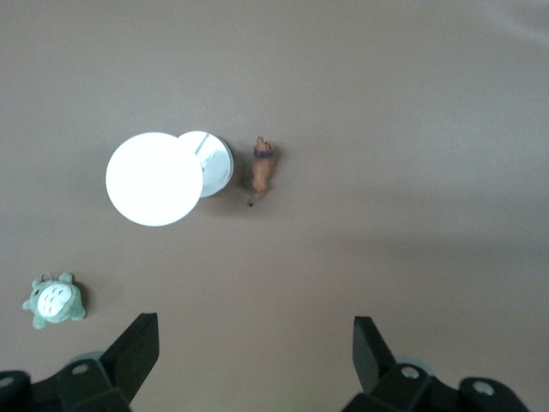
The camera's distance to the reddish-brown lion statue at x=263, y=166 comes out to 56.6 cm.
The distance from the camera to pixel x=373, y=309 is 65.8 cm.
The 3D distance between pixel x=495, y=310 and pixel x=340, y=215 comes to 36.2 cm.
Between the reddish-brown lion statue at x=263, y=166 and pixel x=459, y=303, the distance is 46.7 cm.
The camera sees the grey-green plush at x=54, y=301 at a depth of 62.1 cm.
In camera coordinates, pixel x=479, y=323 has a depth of 65.3 cm.
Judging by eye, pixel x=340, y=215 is 63.2 cm from the camera.
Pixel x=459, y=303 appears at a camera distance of 64.8 cm.
